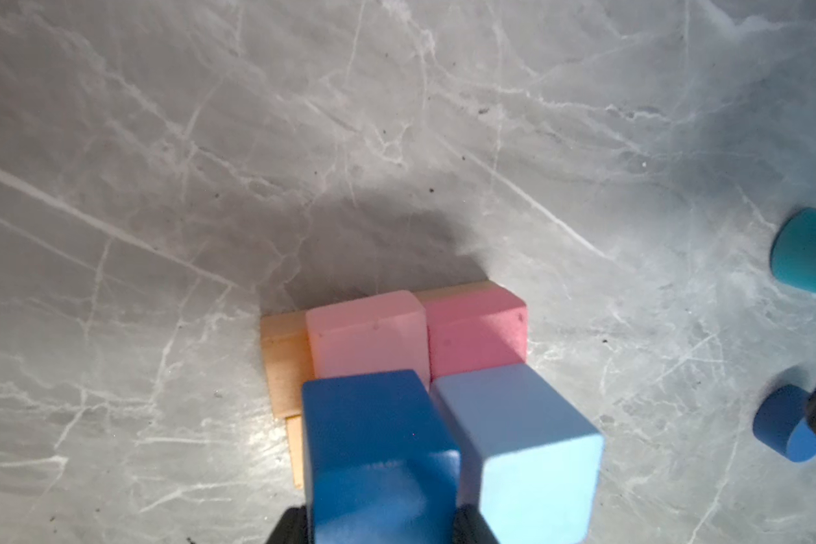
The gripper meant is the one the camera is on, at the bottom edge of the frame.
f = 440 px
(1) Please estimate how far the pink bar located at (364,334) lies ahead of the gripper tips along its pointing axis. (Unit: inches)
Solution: 1.2 in
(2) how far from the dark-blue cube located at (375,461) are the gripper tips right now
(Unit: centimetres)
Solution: 2.2 cm
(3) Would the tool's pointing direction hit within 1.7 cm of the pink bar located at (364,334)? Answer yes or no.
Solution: No
